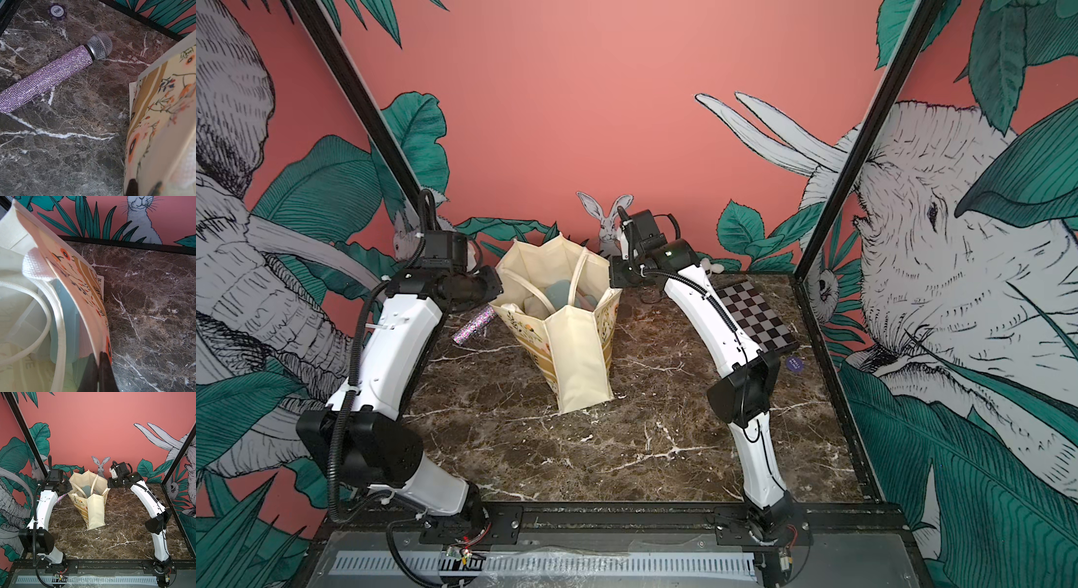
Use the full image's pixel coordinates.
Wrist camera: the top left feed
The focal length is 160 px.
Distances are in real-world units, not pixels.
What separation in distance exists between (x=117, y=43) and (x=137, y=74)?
0.289 ft

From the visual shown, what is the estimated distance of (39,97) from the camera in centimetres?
36.8

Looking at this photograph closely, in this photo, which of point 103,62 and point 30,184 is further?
point 103,62

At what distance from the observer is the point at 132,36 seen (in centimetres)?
40.5

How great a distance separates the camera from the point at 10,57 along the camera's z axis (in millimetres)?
380

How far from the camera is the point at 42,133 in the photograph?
0.355 metres

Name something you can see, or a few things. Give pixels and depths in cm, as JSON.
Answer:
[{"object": "purple glitter microphone", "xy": [53, 74], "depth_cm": 34.3}, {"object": "purple poker chip", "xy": [56, 12], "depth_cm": 40.2}]

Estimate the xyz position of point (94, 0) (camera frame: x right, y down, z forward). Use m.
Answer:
(-0.005, -0.231, 0.417)

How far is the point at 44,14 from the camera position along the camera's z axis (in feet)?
1.319

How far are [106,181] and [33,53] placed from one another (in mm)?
293

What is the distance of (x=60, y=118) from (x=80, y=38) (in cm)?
17.5

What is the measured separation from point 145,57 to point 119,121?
16.9 cm

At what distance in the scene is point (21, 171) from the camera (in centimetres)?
34.1

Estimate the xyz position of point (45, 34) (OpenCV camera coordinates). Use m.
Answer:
(-0.109, -0.132, 0.394)

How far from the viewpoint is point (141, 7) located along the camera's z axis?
421 millimetres

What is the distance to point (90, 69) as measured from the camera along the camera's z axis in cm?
38.4

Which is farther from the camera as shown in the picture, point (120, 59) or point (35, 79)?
point (120, 59)

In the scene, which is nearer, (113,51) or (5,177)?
(5,177)
